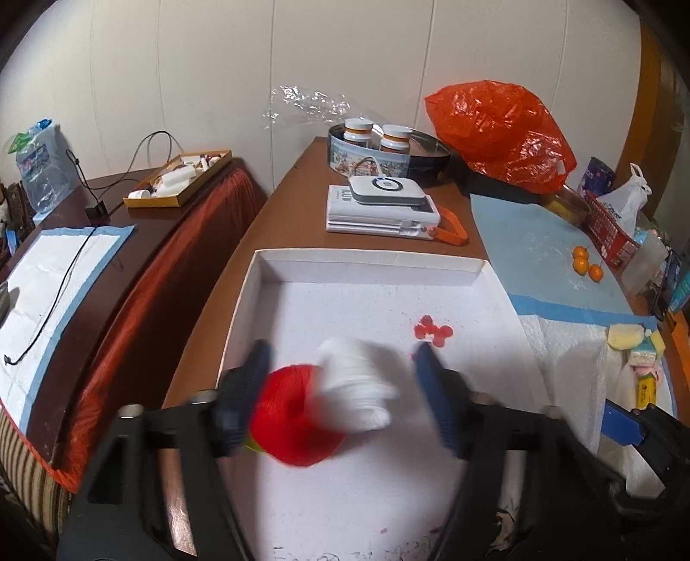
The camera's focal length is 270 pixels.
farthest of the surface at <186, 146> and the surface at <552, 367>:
the surface at <186, 146>
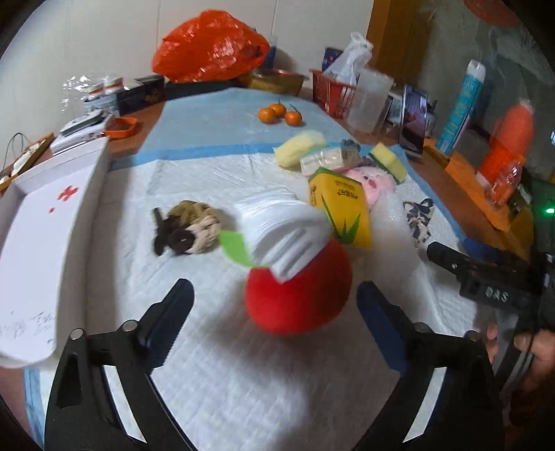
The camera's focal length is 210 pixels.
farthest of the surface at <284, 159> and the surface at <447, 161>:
the surface at <447, 161>
